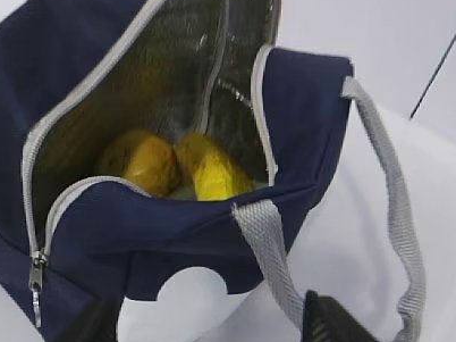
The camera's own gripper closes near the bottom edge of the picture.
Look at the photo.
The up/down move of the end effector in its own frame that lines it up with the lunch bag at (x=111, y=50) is 1.1 inches up.
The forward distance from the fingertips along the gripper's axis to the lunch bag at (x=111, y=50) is 9.1 inches.
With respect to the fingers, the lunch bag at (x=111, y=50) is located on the left.
